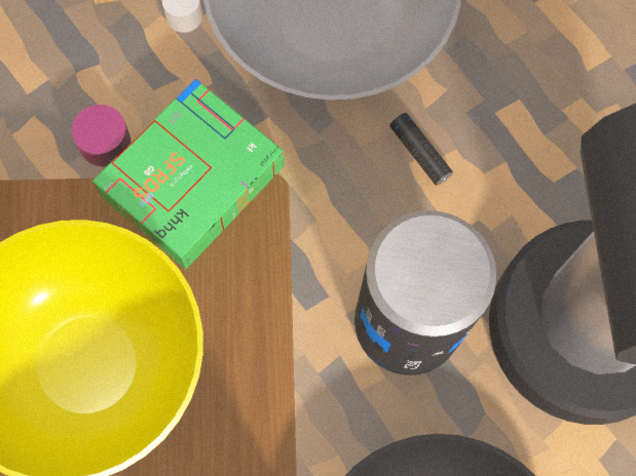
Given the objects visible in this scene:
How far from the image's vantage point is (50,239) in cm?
59.5

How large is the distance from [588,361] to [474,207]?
13.2cm

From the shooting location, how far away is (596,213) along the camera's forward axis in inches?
17.57

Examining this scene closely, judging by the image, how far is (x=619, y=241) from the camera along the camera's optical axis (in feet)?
1.405

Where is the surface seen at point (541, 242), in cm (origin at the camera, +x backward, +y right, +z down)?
(-60.9, 13.4, 0.3)

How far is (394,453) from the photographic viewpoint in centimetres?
57.4

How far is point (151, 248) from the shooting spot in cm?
58.0

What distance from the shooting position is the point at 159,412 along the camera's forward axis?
1.932 ft

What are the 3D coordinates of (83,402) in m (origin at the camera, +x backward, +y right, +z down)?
(-0.606, -0.139, 0.098)

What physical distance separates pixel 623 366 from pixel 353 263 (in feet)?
0.569

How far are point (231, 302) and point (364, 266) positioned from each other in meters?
0.086

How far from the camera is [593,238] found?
50.2cm

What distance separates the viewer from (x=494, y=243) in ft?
2.117

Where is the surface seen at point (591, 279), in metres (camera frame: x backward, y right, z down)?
(-0.496, 0.133, 0.020)

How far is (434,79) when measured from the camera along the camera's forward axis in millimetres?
679
